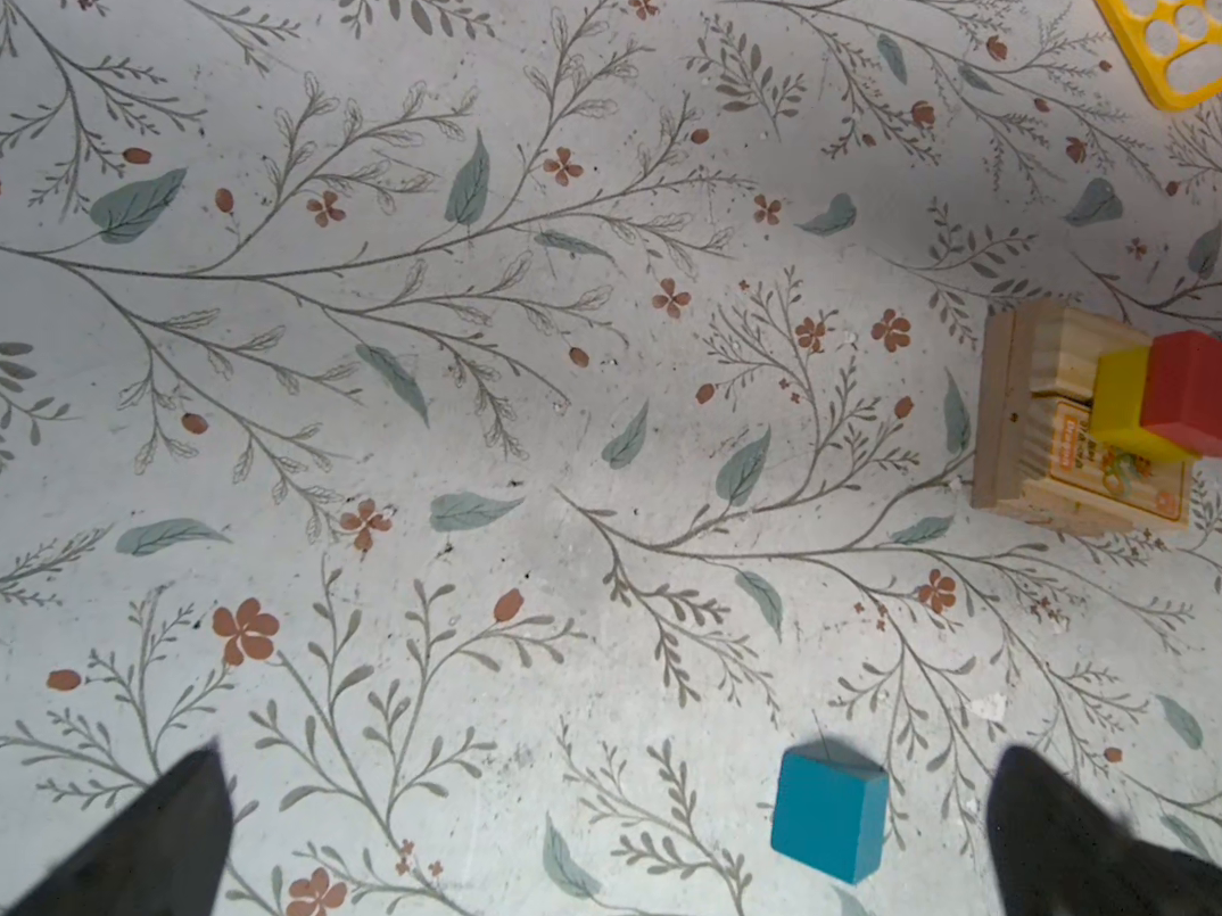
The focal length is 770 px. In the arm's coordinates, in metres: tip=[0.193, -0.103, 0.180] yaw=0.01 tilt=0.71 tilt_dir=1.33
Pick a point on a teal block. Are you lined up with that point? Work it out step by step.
Teal block: pixel (831, 814)
Going straight down, the gripper lands at: (489, 637)
Gap right in the image ≈ 0.114 m
Gap up in the image ≈ -0.055 m
Image right, in the arm's axes = (cos(yaw), sin(yaw)) = (cos(0.01), sin(0.01)) = (1.000, 0.010)
Image up, in the arm's axes = (-sin(yaw), cos(yaw)) = (-0.010, 1.000)
Move = gap right × image right + gap up × image up = 0.114 × (1.000, 0.010) + (-0.055) × (-0.010, 1.000) = (0.115, -0.054) m
New position = tip + move = (0.193, -0.103) + (0.115, -0.054) = (0.308, -0.157) m
Distance to move = √(0.115² + (-0.054)²) = 0.127 m
Lined up (within 0.02 m)? 0.127 ≥ 0.02, so no
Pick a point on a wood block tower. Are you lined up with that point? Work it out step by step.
Wood block tower: pixel (1053, 442)
Going straight down, the gripper lands at: (489, 637)
Gap right in the image ≈ 0.190 m
Gap up in the image ≈ 0.060 m
Image right, in the arm's axes = (cos(yaw), sin(yaw)) = (cos(0.01), sin(0.01)) = (1.000, 0.010)
Image up, in the arm's axes = (-sin(yaw), cos(yaw)) = (-0.010, 1.000)
Move = gap right × image right + gap up × image up = 0.190 × (1.000, 0.010) + 0.060 × (-0.010, 1.000) = (0.189, 0.062) m
New position = tip + move = (0.193, -0.103) + (0.189, 0.062) = (0.382, -0.041) m
Distance to move = √(0.189² + 0.062²) = 0.199 m
Lined up (within 0.02 m)? 0.199 ≥ 0.02, so no
